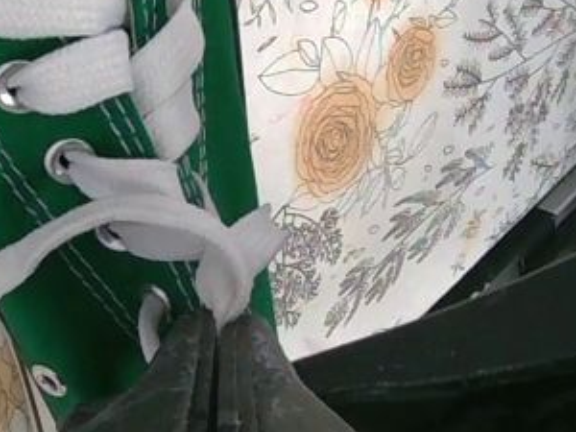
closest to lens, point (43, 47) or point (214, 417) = point (214, 417)
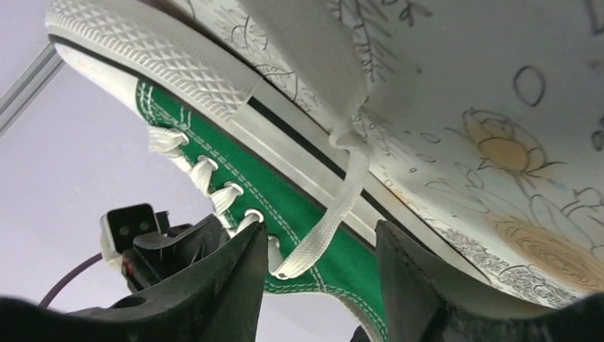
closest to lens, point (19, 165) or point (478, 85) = point (478, 85)
